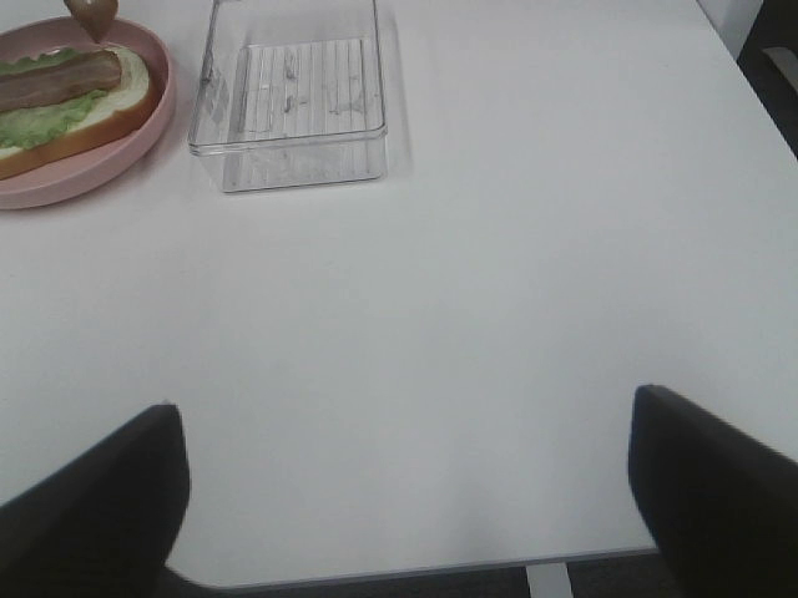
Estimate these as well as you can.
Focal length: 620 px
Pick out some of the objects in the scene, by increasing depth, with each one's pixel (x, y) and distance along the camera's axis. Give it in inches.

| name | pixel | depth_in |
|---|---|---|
| pink plate | [69, 177] | 16.9 |
| green lettuce | [25, 128] | 18.2 |
| bread slice | [126, 107] | 18.7 |
| bacon strip | [82, 74] | 19.0 |
| clear plastic container | [289, 94] | 20.0 |

